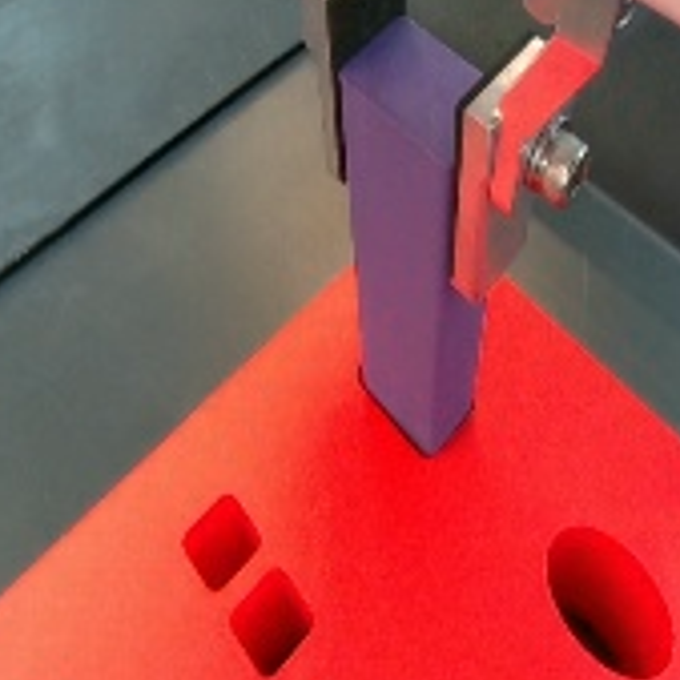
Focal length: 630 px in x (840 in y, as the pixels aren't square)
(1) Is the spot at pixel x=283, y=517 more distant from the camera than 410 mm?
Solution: no
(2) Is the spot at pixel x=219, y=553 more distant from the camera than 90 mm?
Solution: yes
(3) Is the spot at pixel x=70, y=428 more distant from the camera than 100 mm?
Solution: yes
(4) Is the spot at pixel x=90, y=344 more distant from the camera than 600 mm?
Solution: no
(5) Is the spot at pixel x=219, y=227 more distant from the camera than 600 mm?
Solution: no
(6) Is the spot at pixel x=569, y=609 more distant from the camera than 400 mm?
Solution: no
